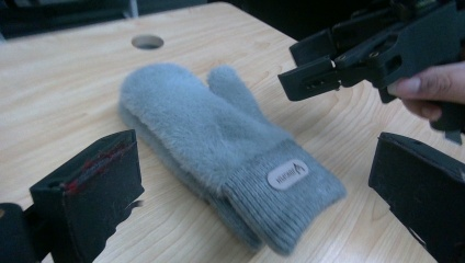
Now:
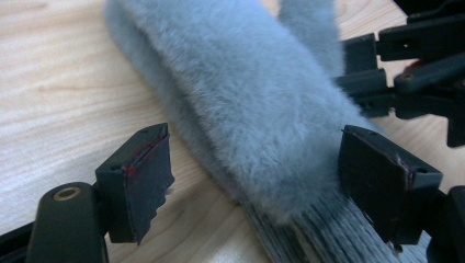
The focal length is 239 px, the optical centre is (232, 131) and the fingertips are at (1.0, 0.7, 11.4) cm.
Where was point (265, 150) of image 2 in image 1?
[205, 156]
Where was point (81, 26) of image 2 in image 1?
[105, 120]
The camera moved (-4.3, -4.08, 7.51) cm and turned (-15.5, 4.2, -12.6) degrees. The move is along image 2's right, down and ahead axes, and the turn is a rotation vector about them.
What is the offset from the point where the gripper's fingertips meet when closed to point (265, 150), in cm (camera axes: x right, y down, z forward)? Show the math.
Same point in image 1: (205, 156)
Lens distortion: small
With the camera's turn undone = (205, 156) rotated by (15.5, -4.2, 12.6) degrees = (189, 83)
Disparity in x = 189 − 265 = -76 px
Pixels from centre = 189 − 232 = -43 px
Depth = (focal length × move right − pixels from centre × move ahead) / disparity = (239 × (-4.3) − (-43) × 7.51) / (-76) = (-1027.7 − (-322.93)) / (-76) = -704.77 / (-76) = 9.3 cm
Right of the camera = (x − centre x) × depth / focal length = (265 − 232) × 9.3 / 239 = 1.3 cm
Down from the camera = (y − centre y) × depth / focal length = (150 − 131) × 9.3 / 239 = 0.7 cm
Offset = (right, down, depth) − fingertips = (1.3, 0.7, 9.3) − (1.0, 0.7, 11.4) = (0.3, 0.0, -2.1) cm
Between the fingers? yes
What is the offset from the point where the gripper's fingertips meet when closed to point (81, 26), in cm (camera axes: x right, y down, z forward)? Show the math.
Same point in image 1: (105, 120)
Lens distortion: small
With the camera's turn undone = (105, 120) rotated by (15.5, -4.2, 12.6) degrees = (85, 18)
Disparity in y = 18 − 26 = -8 px, too small to triangulate
Depth by eye ≈ 15.4 cm
Right of the camera ≈ -9.8 cm
Down from the camera ≈ -6.9 cm
Offset = (right, down, depth) − fingertips = (-9.8, -6.9, 15.4) − (1.0, 0.7, 11.4) = (-10.8, -7.6, 4.0) cm
Between the fingers? no
